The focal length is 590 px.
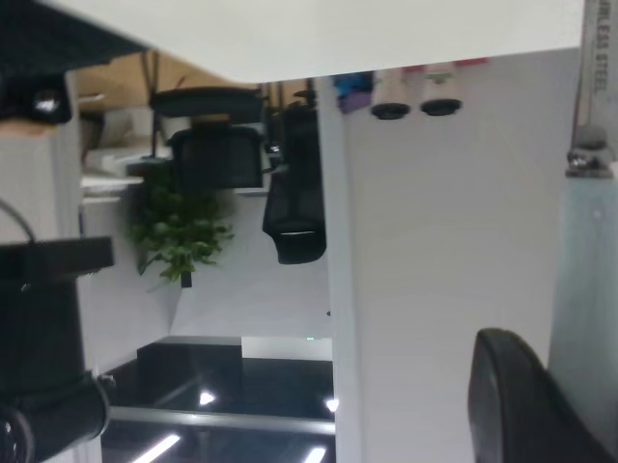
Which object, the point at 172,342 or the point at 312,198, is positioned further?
the point at 172,342

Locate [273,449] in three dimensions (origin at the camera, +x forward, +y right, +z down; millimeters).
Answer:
(3143, -219, 1116)

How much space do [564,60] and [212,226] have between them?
1.935 meters

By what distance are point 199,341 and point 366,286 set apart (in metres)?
1.810

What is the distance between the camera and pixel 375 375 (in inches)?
64.68

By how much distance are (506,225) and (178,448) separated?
2577 millimetres

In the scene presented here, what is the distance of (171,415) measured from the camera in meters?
3.365

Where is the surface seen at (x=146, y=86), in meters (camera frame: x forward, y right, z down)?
(2.438, -0.692, -0.625)

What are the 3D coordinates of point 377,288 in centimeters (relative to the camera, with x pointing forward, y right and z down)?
(161.8, 16.9, 13.9)

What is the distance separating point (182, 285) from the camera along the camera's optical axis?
10.425ft

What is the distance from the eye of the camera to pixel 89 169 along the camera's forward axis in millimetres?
2775

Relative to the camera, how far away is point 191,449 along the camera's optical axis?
3.343m

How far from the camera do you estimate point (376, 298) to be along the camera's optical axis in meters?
1.622

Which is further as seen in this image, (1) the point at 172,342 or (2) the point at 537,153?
(1) the point at 172,342

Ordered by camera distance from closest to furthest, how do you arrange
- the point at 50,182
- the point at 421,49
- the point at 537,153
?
the point at 421,49 → the point at 537,153 → the point at 50,182

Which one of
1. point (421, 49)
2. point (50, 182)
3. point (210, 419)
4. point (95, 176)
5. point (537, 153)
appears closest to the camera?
point (421, 49)

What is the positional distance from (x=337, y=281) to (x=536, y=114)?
66.9cm

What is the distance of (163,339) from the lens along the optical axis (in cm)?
329.9

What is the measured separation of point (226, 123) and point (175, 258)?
85.9 cm

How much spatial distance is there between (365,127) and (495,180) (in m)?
0.365

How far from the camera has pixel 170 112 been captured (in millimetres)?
2370

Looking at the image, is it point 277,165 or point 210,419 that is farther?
point 210,419

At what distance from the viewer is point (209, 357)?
328.6 cm
